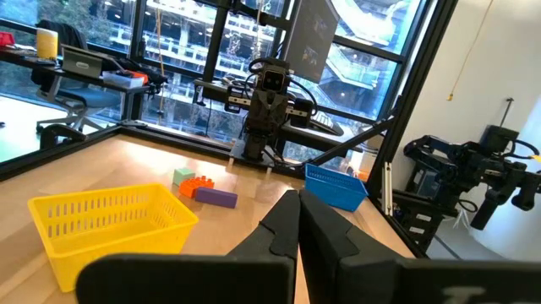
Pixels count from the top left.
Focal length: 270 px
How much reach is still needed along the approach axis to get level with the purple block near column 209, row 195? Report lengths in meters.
0.35 meters.

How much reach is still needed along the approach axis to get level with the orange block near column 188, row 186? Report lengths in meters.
0.36 meters.

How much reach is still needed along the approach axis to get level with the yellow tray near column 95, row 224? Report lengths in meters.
0.21 meters.

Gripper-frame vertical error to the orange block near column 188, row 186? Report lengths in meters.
Down 0.18 meters.

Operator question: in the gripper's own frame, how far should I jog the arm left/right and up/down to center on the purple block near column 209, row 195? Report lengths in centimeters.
Left 13 centimeters, then down 19 centimeters.

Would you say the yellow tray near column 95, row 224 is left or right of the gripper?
Left.

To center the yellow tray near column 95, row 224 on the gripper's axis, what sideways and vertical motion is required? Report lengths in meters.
Left 0.25 meters, then down 0.15 meters.

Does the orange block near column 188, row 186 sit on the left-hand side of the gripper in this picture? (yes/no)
Yes.

